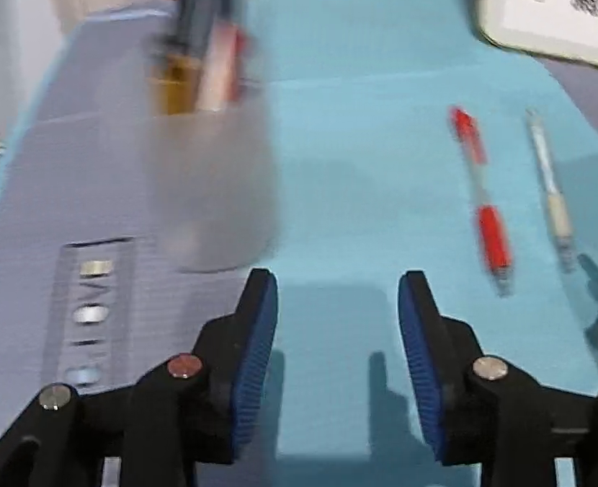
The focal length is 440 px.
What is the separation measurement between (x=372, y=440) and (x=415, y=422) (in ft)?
0.06

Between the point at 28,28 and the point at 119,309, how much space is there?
23.56 inches

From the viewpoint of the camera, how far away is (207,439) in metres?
0.07

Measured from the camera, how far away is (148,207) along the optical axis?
23.9cm

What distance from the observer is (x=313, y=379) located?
18.2 centimetres

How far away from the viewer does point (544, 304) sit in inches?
7.58

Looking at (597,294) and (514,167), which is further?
(514,167)

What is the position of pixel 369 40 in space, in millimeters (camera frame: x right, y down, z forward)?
(57, -167, 334)

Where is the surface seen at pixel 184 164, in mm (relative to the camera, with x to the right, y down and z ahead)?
(-42, -27, 154)

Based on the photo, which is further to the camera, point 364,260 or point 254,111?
point 364,260

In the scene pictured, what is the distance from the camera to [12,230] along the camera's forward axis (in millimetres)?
230

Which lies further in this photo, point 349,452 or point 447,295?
point 447,295

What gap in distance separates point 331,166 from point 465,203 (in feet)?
0.26

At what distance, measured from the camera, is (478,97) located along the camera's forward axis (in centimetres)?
28.7

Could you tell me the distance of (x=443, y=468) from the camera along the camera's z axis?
0.15 meters

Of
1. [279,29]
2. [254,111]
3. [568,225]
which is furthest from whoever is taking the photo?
[279,29]

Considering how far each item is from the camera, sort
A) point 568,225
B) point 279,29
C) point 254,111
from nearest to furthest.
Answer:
point 254,111, point 568,225, point 279,29

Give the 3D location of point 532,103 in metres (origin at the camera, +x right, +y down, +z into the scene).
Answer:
(0.172, -0.100, 0.282)

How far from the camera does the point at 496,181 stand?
0.24 meters

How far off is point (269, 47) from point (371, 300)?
0.23 metres

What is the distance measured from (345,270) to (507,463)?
15.8 cm

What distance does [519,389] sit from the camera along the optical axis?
7.1 centimetres

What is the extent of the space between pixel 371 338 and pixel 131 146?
0.623 ft
